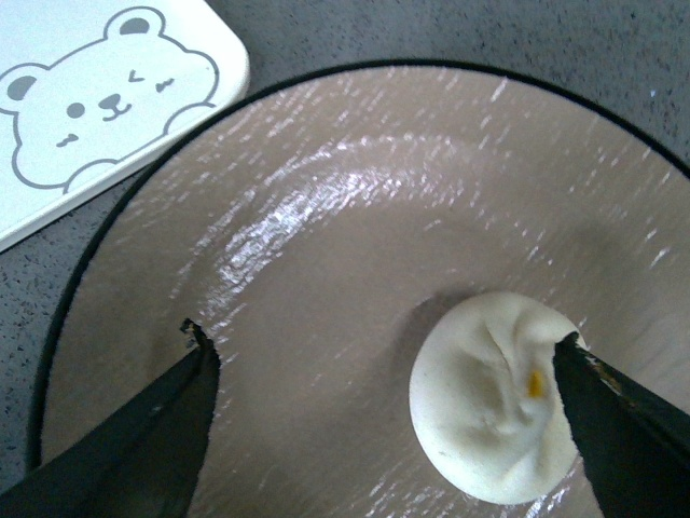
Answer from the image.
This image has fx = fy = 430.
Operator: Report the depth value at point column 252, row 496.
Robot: 13.2 centimeters.
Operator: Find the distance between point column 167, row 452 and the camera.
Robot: 7.6 centimeters.
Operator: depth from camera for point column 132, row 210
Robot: 14.2 centimeters.
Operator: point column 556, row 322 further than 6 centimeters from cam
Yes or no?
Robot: Yes.
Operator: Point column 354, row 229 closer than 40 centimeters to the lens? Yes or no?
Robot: Yes.
